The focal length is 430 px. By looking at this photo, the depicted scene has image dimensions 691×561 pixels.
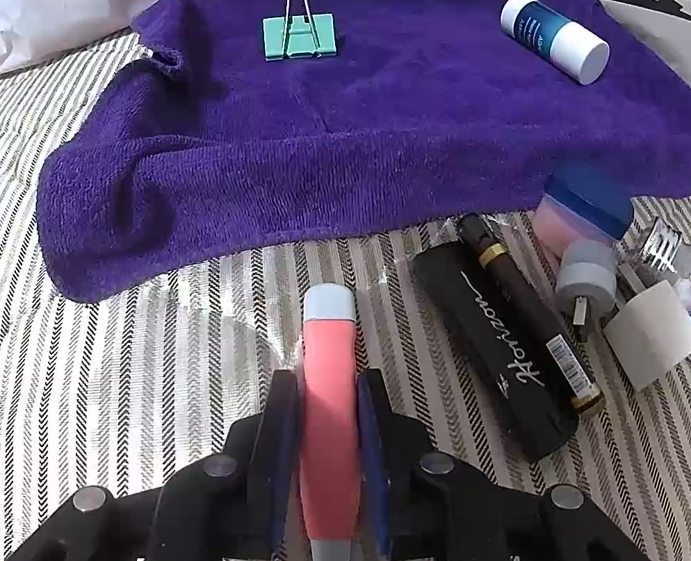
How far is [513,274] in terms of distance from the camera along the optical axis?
131mm

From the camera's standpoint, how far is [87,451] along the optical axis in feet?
0.366

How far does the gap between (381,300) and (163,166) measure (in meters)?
0.086

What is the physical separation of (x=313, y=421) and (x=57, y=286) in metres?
0.103

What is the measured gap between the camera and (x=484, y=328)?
0.130 metres

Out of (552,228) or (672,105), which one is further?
(672,105)

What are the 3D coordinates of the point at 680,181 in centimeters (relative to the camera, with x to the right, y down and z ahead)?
(18.2, -5.2, 17.4)

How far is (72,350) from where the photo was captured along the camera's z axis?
0.425 ft

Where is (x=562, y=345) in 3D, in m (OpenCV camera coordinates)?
(0.066, 0.020, 0.117)

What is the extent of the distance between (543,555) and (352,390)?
0.070m

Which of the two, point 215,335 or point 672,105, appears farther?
point 672,105

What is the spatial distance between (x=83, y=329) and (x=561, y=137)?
193 millimetres

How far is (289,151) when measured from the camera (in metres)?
0.131

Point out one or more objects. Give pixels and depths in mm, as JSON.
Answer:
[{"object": "pink tube", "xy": [327, 417], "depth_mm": 110}, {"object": "purple towel", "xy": [368, 139], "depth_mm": 134}]

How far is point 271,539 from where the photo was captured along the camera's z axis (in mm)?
62

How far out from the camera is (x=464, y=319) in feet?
0.436

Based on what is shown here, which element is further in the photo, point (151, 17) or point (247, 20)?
point (247, 20)

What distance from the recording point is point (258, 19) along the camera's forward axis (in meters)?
0.243
